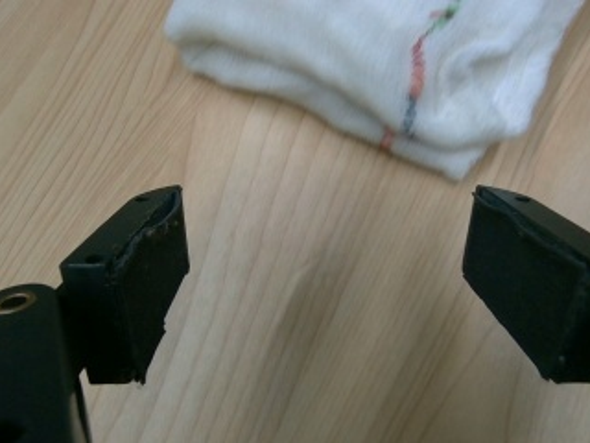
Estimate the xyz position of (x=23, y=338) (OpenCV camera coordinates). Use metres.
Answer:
(-0.040, 0.017, 0.059)

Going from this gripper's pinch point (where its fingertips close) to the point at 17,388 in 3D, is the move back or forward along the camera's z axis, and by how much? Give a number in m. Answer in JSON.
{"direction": "back", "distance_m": 0.056}

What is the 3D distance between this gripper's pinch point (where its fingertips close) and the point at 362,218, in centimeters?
3.4

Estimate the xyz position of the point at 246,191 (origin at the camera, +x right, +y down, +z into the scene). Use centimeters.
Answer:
(-1.8, -1.1, 14.9)

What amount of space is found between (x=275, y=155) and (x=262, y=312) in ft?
0.190

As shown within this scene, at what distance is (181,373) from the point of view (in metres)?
0.134

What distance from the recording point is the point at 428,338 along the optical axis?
120 millimetres

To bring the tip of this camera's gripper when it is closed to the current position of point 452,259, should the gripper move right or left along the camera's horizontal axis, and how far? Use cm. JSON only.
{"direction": "right", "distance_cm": 4.4}

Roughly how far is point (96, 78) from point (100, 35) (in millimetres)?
25

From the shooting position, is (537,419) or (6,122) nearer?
(537,419)

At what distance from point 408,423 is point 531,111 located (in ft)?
0.332

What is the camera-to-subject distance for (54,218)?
0.543 feet

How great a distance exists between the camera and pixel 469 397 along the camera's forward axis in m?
0.113

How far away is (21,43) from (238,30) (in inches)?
5.17

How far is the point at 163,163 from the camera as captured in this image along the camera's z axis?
162 millimetres

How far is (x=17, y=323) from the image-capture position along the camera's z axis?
0.062 metres

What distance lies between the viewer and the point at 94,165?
0.169 meters

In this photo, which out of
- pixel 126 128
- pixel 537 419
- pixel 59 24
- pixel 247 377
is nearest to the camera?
pixel 537 419

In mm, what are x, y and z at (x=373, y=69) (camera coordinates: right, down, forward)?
(25, -49, 129)

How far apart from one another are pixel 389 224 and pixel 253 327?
57 mm

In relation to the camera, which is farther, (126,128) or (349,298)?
(126,128)

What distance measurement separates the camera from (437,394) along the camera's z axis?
4.55 inches

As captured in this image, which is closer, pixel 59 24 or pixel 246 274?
pixel 246 274

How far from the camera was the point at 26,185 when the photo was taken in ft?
0.572

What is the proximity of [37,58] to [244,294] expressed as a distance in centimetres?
16.4

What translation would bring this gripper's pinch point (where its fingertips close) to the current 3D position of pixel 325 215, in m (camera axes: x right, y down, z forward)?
(0.005, 0.002, 0.032)

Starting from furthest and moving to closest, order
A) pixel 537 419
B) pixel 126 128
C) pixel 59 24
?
pixel 59 24, pixel 126 128, pixel 537 419
